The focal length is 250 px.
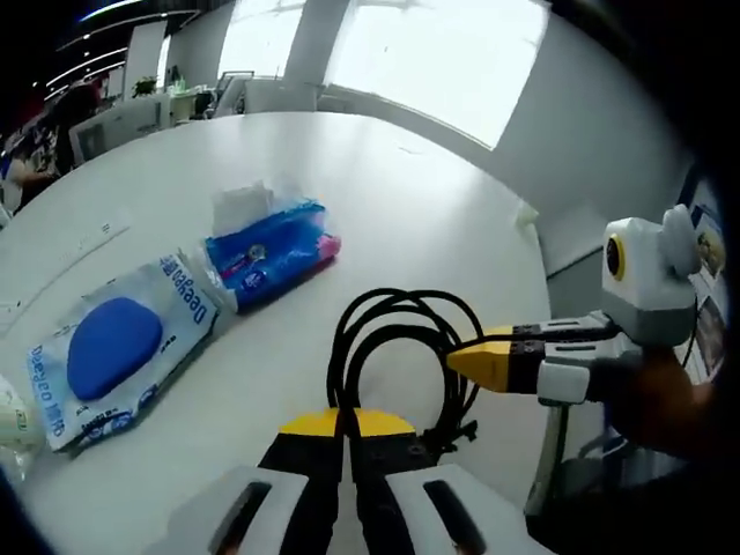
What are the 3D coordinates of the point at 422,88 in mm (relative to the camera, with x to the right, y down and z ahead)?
(555, -1814, 1553)

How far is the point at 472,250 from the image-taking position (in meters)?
0.368

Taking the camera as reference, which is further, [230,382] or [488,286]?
[488,286]

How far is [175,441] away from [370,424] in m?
0.159

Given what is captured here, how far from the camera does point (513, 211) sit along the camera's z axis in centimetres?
61.4

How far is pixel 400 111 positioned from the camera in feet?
5.714

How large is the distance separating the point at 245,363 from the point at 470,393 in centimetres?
20.4

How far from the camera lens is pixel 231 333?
0.191 m

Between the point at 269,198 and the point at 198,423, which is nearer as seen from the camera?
the point at 198,423

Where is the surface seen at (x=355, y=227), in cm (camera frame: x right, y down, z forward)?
(-0.6, -8.9, 32.1)

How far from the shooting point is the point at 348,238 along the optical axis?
0.303 meters

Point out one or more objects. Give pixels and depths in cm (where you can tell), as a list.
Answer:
- wipes packet [121,347]
- white table [382,174]: 46.4 cm
- coiled black cable [399,359]
- blue tissue pack [272,249]: 22.4 cm

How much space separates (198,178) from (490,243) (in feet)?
1.793

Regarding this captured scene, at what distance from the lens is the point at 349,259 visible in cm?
28.0

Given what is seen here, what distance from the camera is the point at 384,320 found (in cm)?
23.6

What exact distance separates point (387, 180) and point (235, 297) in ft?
1.236

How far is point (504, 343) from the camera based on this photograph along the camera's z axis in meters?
0.124

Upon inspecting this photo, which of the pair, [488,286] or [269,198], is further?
[488,286]
